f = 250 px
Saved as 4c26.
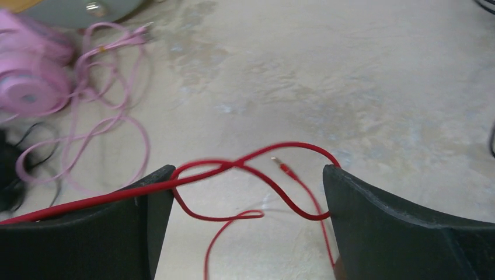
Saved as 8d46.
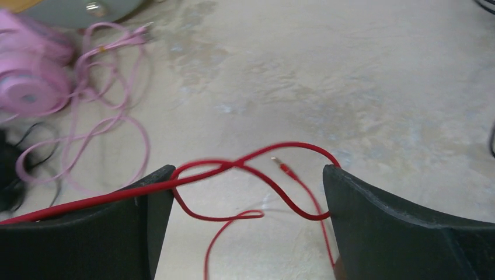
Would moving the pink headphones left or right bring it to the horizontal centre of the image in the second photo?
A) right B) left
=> A)
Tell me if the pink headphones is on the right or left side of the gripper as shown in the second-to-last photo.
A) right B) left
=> B)
